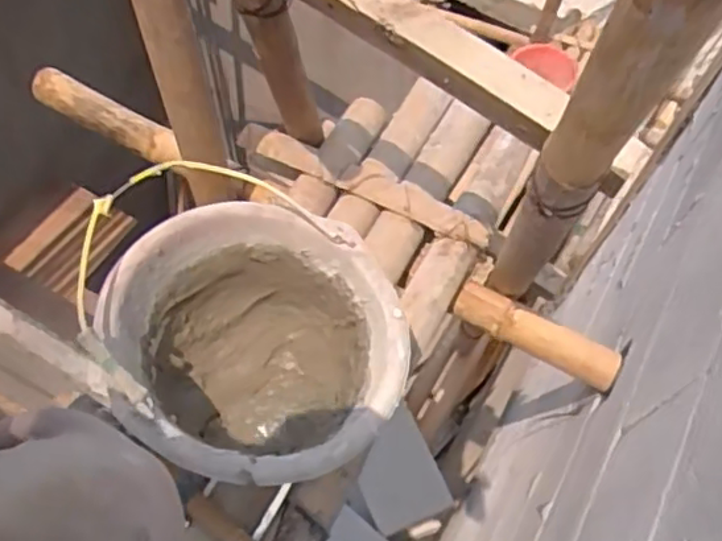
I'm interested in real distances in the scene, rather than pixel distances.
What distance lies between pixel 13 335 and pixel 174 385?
1675 millimetres

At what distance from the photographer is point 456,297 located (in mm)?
1027

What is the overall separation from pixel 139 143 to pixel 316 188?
1.013 ft

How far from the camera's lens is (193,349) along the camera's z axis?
853 millimetres

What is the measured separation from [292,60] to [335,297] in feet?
0.925

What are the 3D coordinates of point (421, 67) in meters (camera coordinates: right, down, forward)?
(0.057, -0.191, 0.701)

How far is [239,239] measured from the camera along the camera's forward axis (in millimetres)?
792

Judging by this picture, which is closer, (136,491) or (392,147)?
(136,491)

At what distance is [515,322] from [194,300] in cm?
44.4

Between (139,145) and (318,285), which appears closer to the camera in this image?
(318,285)

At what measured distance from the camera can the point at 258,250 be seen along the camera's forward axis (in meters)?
0.804

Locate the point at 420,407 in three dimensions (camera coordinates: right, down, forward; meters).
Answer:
(0.169, 0.389, 2.123)

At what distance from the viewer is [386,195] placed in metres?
1.012

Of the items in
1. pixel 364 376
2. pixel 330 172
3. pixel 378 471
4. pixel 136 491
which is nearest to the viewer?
pixel 136 491

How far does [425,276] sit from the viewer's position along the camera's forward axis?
38.40 inches

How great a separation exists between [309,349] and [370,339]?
0.113 m

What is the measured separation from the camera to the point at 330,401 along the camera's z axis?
79.9 centimetres

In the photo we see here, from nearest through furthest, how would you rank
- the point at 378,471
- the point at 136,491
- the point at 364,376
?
the point at 136,491, the point at 364,376, the point at 378,471

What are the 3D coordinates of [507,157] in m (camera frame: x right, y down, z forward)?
(0.214, -0.165, 1.091)

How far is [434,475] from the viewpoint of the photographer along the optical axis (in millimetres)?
1830

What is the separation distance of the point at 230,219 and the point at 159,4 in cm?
22.5

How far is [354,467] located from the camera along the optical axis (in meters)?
0.838

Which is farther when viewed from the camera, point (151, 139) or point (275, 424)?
point (151, 139)
